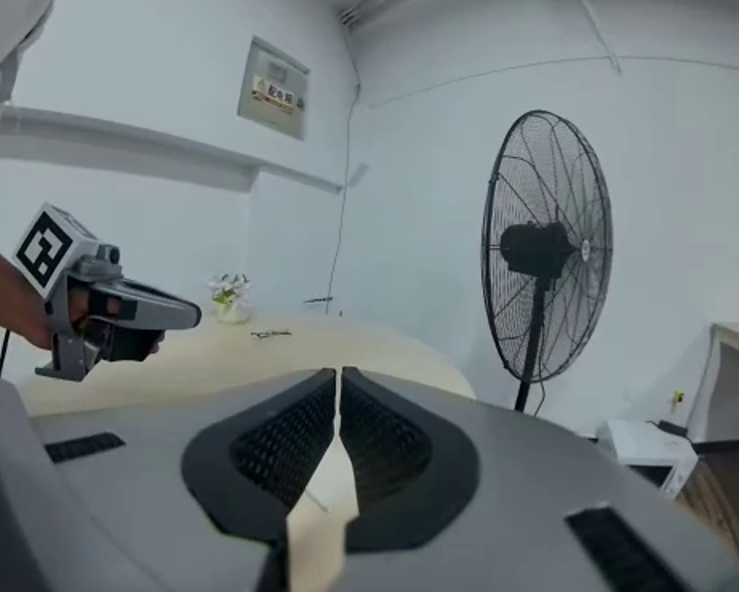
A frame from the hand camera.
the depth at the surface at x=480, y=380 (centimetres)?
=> 146.9
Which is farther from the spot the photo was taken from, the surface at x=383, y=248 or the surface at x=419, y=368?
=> surface at x=383, y=248
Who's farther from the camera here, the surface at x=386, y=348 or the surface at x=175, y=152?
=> surface at x=175, y=152
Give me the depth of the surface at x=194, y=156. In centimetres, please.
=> 91.0
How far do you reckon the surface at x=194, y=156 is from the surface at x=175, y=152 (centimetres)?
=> 10.2
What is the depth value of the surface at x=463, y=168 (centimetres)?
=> 128.2
